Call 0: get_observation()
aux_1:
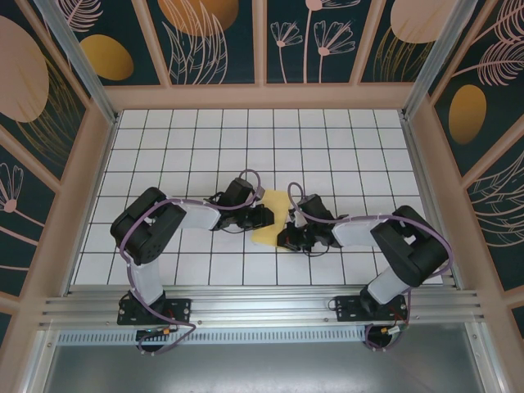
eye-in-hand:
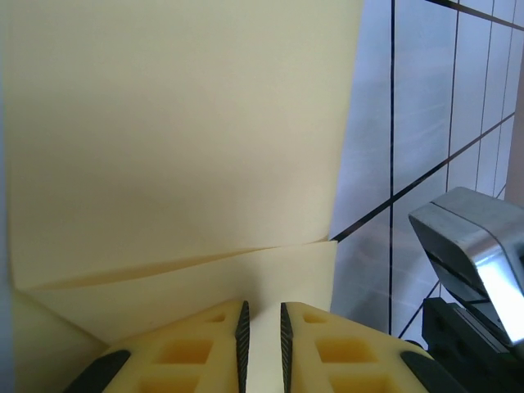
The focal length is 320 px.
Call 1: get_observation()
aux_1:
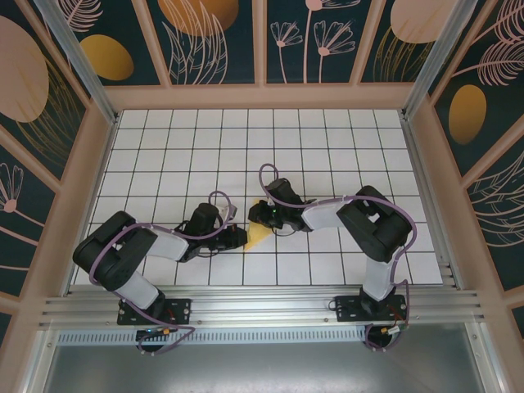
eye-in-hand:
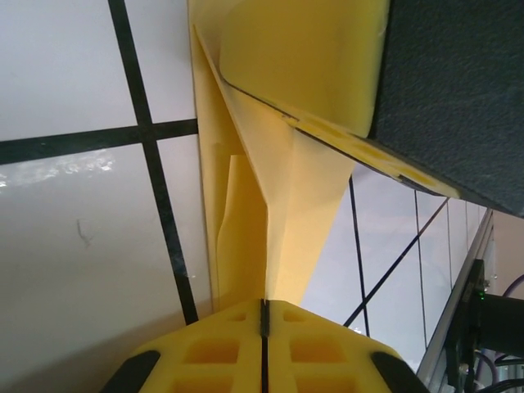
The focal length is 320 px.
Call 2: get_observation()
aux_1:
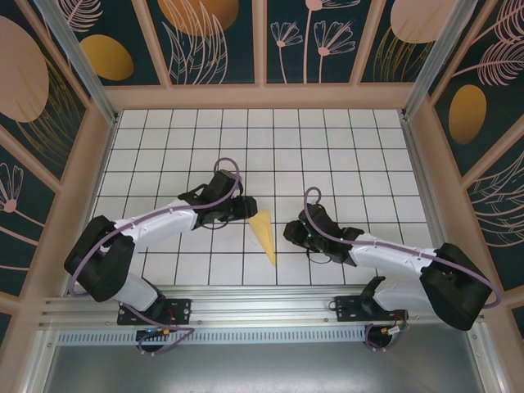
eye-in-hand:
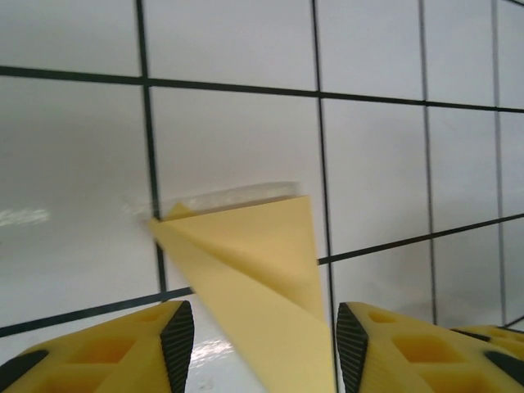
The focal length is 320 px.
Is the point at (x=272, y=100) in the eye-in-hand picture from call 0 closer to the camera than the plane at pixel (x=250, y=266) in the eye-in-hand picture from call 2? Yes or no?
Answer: yes
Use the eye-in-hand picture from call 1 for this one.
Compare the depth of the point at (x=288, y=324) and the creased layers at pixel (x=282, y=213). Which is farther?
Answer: the creased layers at pixel (x=282, y=213)
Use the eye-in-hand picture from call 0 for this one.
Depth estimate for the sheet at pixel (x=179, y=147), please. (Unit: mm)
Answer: 76 mm
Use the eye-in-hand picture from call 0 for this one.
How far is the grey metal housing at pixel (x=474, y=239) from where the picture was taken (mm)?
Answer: 95 mm
